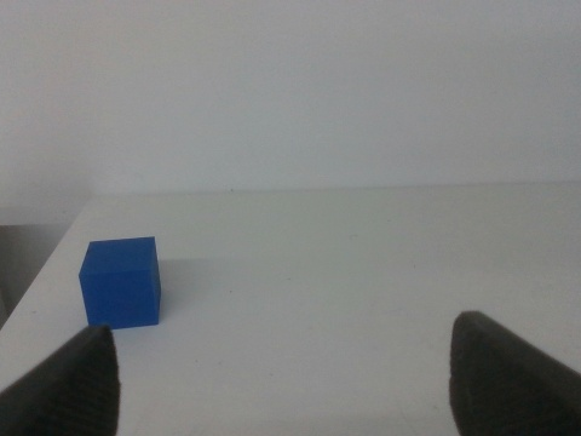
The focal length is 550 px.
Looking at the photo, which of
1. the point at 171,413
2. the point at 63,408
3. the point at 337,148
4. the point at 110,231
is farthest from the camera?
the point at 337,148

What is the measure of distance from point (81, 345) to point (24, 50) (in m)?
0.573

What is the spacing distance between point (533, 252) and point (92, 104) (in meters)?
0.480

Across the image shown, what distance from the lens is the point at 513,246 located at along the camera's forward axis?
1.709 ft

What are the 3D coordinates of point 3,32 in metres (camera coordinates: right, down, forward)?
(-0.301, -0.195, 0.570)

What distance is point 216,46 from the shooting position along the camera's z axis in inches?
22.89

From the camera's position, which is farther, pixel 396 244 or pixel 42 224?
pixel 42 224

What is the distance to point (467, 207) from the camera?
602 mm

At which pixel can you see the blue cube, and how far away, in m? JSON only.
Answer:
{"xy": [121, 282], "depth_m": 0.398}

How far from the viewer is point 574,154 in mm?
644

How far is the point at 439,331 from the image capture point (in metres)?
0.410

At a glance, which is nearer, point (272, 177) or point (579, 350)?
point (579, 350)

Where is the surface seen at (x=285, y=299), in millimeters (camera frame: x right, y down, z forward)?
(-5, 68, 452)

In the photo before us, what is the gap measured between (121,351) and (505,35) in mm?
490

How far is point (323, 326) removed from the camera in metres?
0.419

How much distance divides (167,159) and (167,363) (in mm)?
311

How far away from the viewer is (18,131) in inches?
24.36

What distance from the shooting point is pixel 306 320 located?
426 mm
